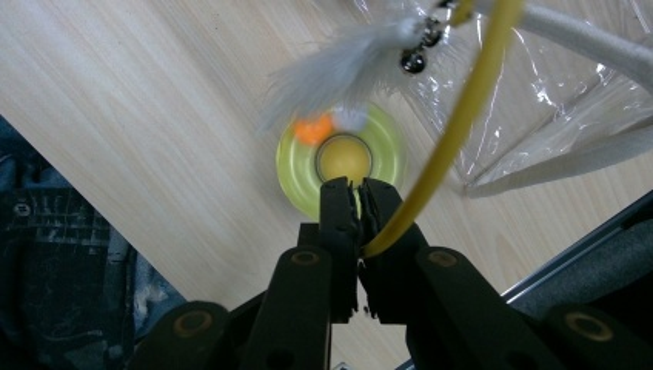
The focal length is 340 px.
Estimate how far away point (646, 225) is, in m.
1.14
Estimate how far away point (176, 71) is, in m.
0.24
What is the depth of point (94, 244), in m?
0.27
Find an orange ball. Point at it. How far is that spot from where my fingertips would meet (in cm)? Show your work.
Where the fingertips would meet: pixel (352, 204), depth ≈ 11.2 cm
Orange ball: pixel (313, 130), depth ≈ 20.9 cm
Ahead = object depth − fingertip depth = 20.9 − 11.2 = 9.7 cm
Right of the fingertips ≈ -1.7 cm
Down from the fingertips ≈ -4.0 cm
Straight-line distance = √(ahead² + right² + down²) = √(9.7² + (-1.7)² + (-4.0)²) = 10.6 cm
